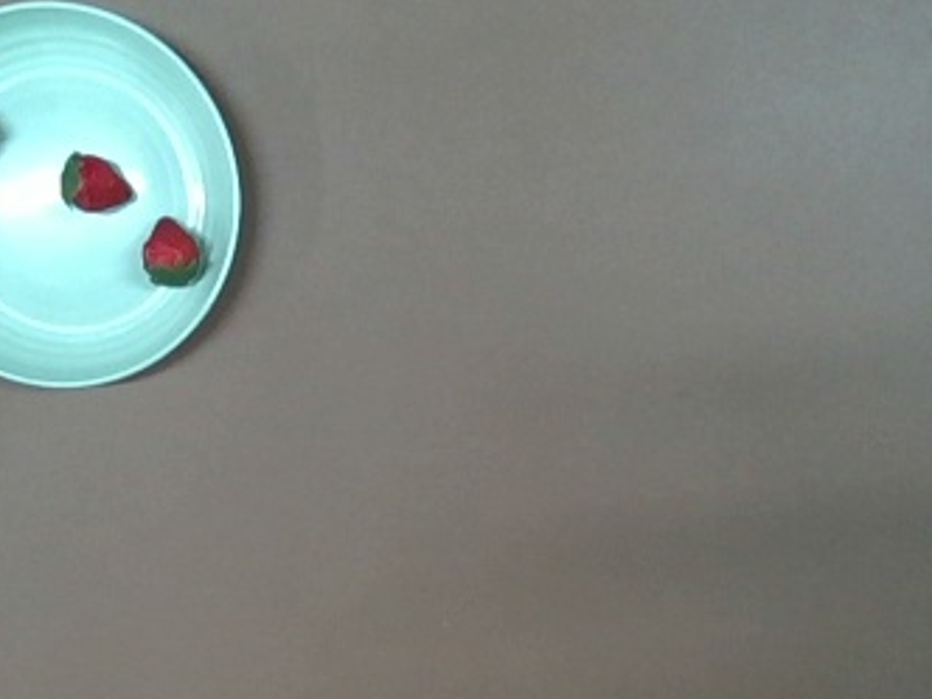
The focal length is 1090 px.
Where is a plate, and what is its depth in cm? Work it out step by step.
Pixel: (32, 284)
Edges: (56, 4), (56, 385)
Apparent span = 385 - 4 = 381 px
True span ≈ 19.8 cm
Depth = focal length · true span / apparent span = 1090 · 19.8 / 381 = 56.6 cm
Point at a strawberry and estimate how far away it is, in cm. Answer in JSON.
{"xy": [94, 186], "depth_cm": 57.6}
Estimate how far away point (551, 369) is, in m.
0.612
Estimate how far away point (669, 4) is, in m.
0.566
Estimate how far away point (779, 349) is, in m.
0.605
